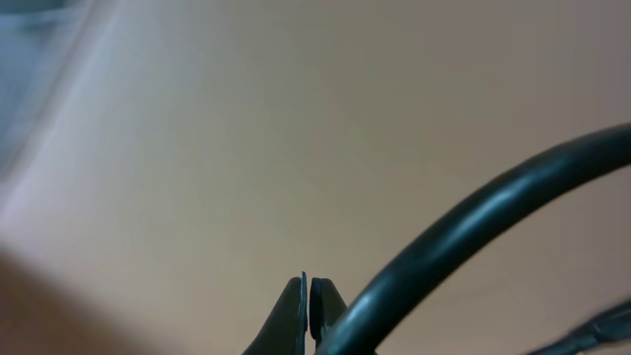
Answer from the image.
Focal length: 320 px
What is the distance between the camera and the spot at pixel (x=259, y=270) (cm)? 56.4
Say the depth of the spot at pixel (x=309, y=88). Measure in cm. 36.9
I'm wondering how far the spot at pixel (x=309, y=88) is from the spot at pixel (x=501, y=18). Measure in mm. 196
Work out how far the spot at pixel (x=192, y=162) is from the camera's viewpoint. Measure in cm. 48.9
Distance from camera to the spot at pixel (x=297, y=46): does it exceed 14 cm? yes
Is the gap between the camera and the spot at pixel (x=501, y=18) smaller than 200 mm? no
